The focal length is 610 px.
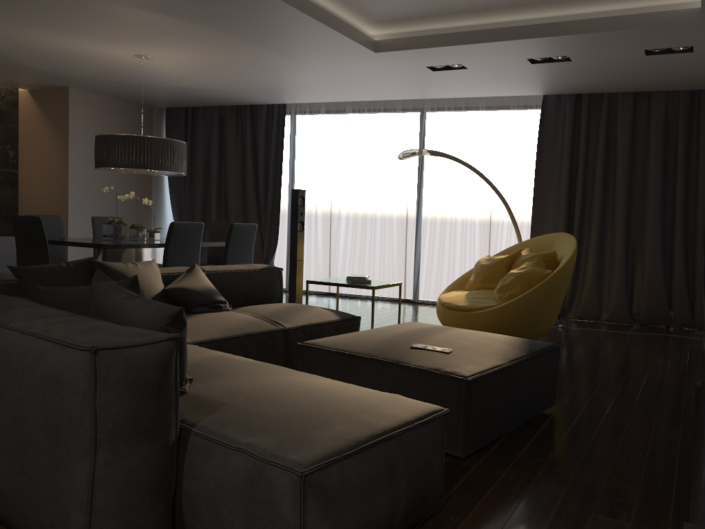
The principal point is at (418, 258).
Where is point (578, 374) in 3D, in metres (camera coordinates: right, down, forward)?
(1.14, 0.83, 4.35)

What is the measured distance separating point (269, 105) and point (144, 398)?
23.4 ft

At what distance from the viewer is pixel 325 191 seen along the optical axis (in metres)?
8.17

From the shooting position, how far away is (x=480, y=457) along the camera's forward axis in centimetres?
272

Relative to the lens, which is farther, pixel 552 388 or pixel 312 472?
pixel 552 388

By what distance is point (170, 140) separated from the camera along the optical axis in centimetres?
560

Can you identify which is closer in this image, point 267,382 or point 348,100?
point 267,382

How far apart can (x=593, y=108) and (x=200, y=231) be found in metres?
4.33

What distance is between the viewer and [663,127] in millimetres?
6380

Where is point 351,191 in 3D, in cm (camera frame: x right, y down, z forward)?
(-90, -89, 804)

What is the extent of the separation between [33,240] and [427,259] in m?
4.33

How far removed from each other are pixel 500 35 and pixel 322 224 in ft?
13.7

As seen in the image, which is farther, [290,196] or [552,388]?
[290,196]

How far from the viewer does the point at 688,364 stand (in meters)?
4.85

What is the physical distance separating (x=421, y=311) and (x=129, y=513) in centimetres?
550

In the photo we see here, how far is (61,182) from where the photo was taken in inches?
292

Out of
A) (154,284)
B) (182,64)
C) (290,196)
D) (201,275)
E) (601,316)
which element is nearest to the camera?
(154,284)

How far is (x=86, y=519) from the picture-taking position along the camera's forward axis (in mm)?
1612

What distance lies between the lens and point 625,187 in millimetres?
6526

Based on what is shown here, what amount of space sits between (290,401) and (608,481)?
1.38 m

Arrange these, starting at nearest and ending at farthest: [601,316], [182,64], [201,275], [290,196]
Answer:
1. [201,275]
2. [182,64]
3. [601,316]
4. [290,196]

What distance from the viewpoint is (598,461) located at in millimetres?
2722

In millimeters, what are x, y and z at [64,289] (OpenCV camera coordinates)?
(-1376, 121, 2349)
